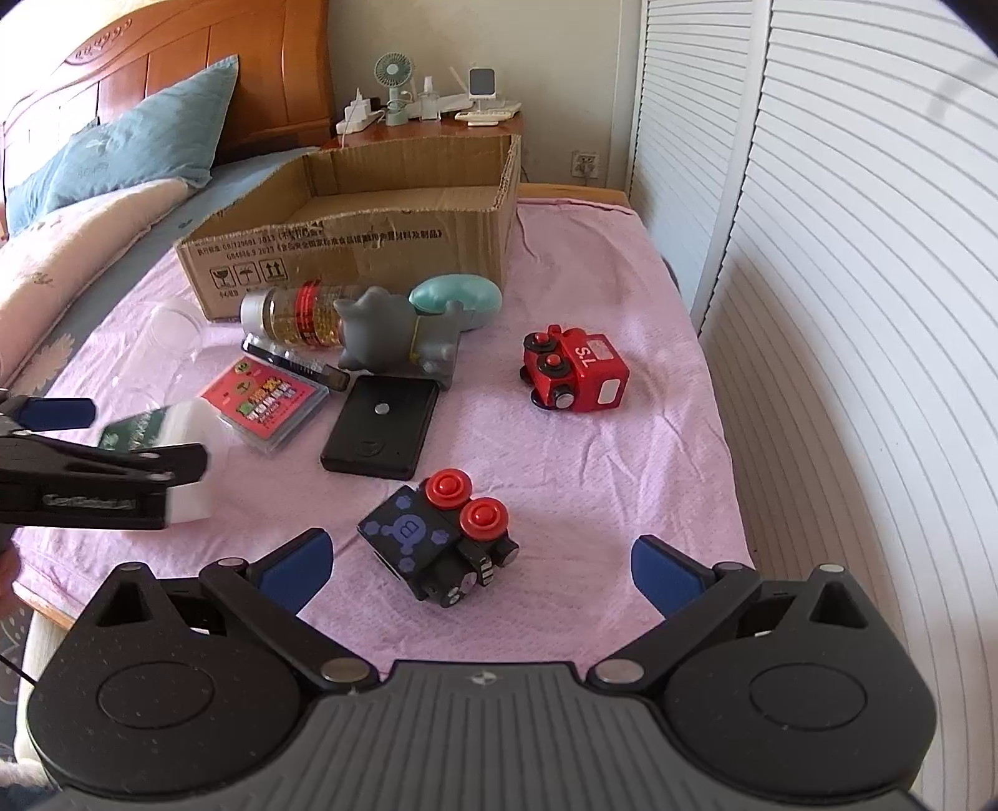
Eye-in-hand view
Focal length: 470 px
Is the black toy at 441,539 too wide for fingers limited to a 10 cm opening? no
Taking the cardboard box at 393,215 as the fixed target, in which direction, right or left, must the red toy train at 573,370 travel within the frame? left
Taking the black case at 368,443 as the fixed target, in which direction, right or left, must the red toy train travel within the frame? left
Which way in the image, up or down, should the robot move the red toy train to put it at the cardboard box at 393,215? up
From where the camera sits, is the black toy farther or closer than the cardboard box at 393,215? closer
